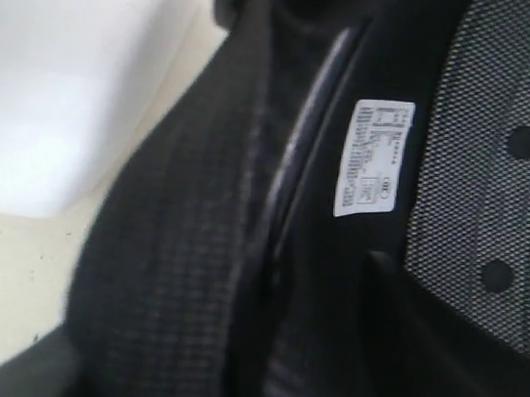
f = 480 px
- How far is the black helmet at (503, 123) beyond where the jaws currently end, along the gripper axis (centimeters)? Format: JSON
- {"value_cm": 6.6}
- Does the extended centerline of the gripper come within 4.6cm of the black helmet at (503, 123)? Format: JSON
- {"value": false}
